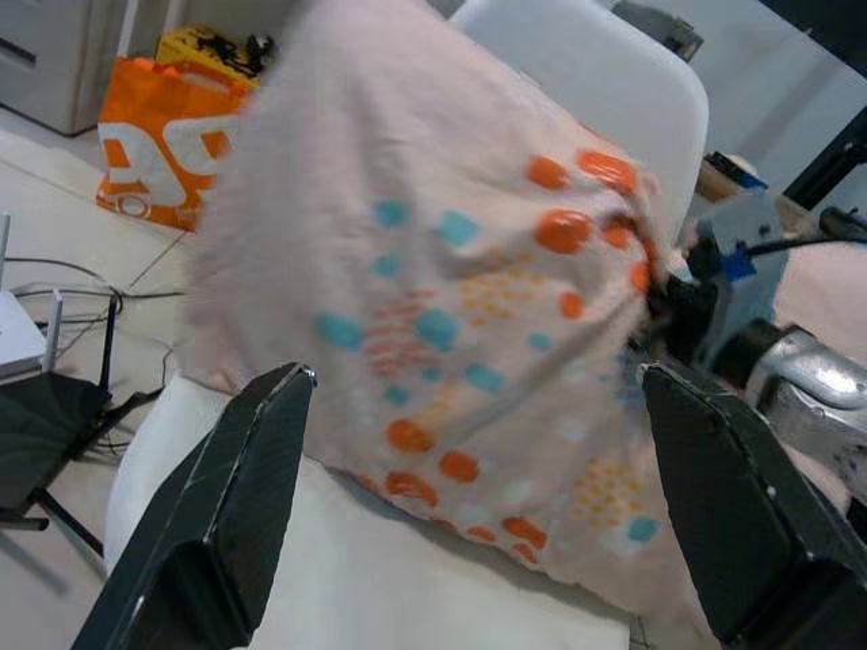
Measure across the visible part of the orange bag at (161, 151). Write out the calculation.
True size ≈ 33.3 cm
Edges: (143, 217), (186, 63)
Size in pixels = sqrt((186 - 143)^2 + (217 - 63)^2) = 160 px
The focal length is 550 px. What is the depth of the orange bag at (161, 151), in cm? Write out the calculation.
Depth = focal length * true size / size in pixels = 550 * 33.3 / 160 = 114.5 cm
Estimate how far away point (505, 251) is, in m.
0.389
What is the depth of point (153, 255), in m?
1.122
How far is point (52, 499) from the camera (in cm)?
74.7
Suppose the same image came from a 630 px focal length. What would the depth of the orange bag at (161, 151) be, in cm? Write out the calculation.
Depth = focal length * true size / size in pixels = 630 * 33.3 / 160 = 131.1 cm
